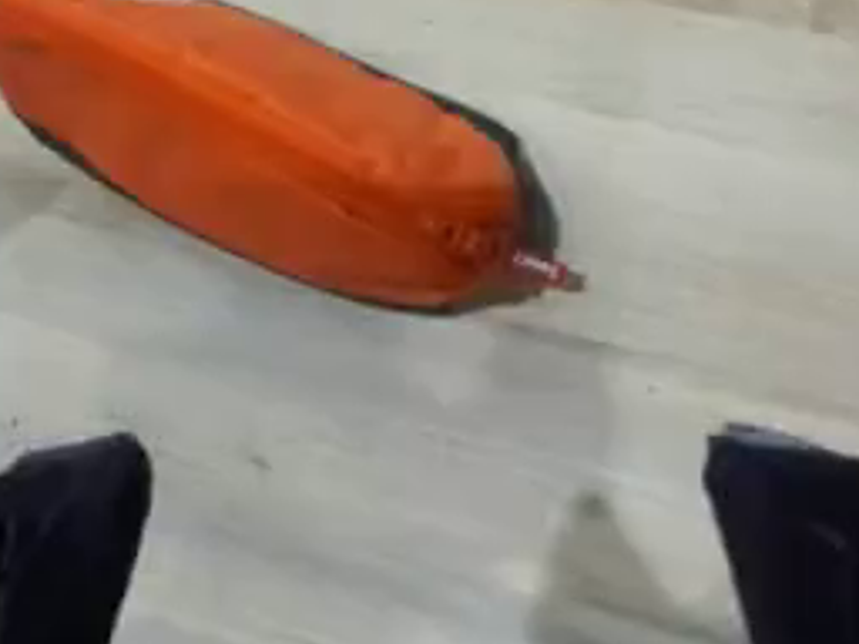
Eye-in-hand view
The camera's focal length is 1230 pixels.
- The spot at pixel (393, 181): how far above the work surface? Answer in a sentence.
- Its height is 8.3 cm.
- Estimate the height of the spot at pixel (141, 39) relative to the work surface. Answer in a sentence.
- Its height is 9.5 cm.
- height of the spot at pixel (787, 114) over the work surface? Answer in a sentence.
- Its height is 0.0 cm.
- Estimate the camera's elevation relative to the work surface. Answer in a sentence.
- The camera is at 45.7 cm.
